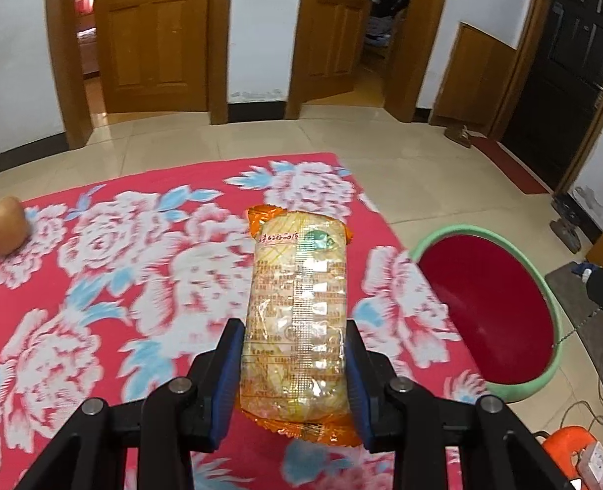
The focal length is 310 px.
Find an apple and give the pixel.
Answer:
(3, 232)

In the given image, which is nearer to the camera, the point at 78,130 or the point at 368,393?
the point at 368,393

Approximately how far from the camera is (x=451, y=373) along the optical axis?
221mm

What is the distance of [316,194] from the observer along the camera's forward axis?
363 mm

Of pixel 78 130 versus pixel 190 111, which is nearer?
pixel 78 130

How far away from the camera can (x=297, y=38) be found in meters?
1.396

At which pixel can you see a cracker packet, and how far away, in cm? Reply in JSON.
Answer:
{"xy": [297, 313], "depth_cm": 11.0}

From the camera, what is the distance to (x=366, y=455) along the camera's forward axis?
17.2cm

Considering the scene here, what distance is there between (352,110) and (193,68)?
1131 mm

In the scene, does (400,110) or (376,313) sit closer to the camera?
(376,313)

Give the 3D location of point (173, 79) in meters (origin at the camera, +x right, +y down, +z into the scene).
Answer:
(-0.788, -1.037, 1.571)

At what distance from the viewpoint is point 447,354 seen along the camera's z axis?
0.234 m

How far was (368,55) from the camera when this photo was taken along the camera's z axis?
3036 millimetres

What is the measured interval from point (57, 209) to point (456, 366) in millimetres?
477

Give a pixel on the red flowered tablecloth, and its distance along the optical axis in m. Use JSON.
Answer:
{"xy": [101, 279], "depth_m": 0.240}

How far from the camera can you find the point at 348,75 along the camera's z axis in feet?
7.237

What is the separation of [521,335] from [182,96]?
2003 mm

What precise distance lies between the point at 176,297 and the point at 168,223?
95 mm

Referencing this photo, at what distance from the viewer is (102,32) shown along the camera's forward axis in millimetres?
1255

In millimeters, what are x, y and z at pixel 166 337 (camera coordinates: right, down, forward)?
(-106, 72, 215)
